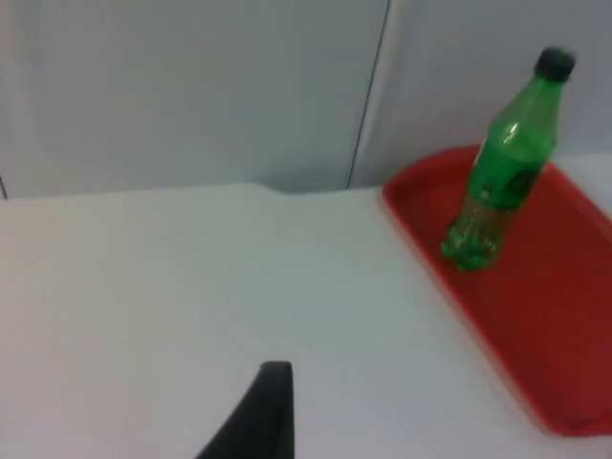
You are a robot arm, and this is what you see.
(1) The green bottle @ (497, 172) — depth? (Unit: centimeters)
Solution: 56 centimeters
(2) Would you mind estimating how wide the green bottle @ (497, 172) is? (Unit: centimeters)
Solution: 6 centimeters
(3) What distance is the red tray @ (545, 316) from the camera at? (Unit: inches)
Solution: 25 inches
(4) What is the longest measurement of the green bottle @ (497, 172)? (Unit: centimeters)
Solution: 25 centimeters
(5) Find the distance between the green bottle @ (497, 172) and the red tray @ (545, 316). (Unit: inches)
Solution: 7 inches
